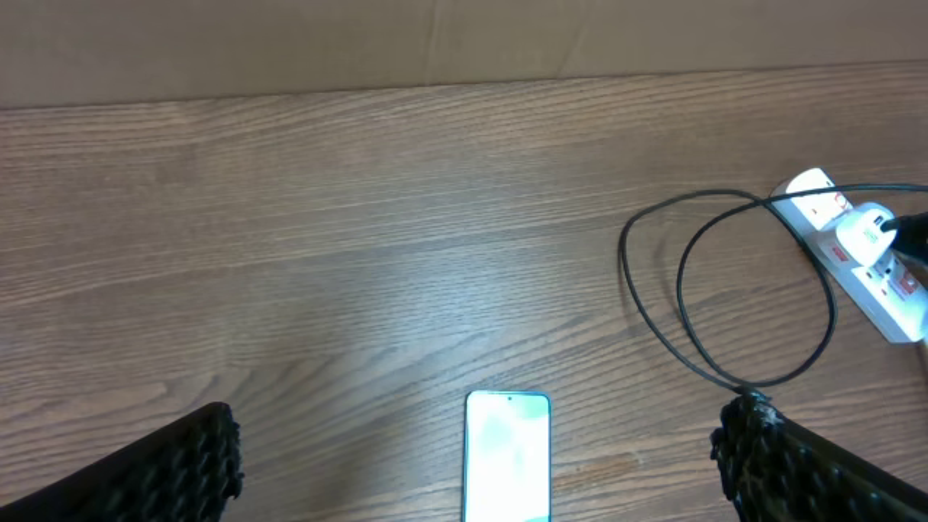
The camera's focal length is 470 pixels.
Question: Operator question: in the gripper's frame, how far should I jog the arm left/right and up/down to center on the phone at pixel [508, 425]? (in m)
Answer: right 0.038 m, then down 0.237 m

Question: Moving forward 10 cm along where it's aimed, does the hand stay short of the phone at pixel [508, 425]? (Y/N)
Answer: Y

